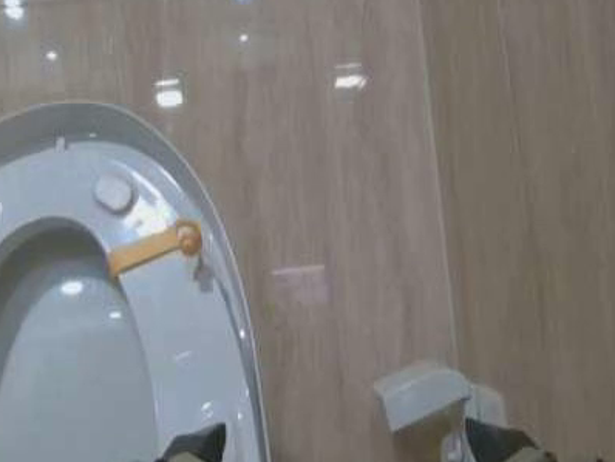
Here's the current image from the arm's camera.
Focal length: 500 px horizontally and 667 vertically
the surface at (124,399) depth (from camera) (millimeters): 481
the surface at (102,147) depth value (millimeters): 542
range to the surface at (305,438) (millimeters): 783
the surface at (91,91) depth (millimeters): 806
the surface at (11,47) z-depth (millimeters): 801
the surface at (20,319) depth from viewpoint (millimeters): 502
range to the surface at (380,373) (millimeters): 796
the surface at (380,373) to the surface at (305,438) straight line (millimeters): 143
